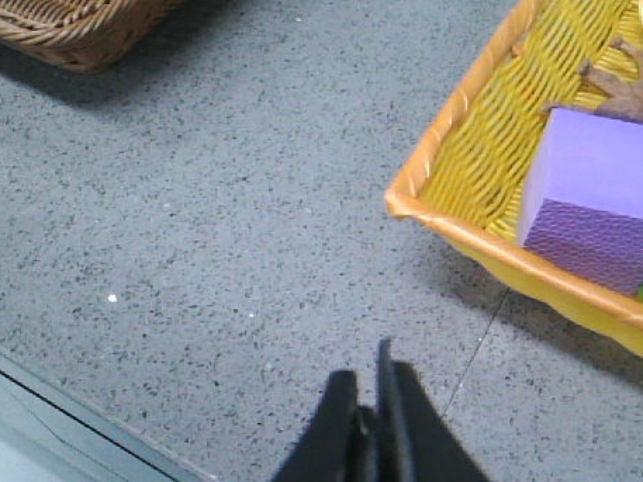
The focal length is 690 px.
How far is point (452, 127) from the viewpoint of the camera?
33.1 cm

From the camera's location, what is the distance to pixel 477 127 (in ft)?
1.14

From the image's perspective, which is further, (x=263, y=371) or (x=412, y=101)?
(x=412, y=101)

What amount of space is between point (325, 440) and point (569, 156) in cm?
25.4

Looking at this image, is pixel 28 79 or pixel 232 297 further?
pixel 28 79

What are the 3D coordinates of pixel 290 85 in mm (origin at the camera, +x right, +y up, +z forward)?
(-20, 102, 451)

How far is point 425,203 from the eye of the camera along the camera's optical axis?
0.30 meters

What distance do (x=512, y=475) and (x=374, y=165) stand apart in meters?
0.19

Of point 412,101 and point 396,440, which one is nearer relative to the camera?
point 396,440

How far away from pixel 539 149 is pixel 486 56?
0.06 m

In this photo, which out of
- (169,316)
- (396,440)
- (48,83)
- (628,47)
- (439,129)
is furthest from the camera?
(48,83)

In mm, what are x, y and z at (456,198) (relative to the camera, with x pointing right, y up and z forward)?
(66, 21, 337)

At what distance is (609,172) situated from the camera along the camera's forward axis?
11.92 inches

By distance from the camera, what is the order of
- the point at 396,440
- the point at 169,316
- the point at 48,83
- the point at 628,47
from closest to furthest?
1. the point at 396,440
2. the point at 169,316
3. the point at 628,47
4. the point at 48,83

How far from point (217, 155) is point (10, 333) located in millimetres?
148

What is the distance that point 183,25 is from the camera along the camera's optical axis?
48.7 centimetres

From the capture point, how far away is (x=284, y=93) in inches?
17.61

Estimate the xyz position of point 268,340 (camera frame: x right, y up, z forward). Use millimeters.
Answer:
(-26, -50, 348)

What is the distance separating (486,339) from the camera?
0.34 meters

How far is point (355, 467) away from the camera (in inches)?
3.36

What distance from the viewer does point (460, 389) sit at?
1.078 ft

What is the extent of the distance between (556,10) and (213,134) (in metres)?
0.22

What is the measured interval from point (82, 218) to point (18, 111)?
101 millimetres
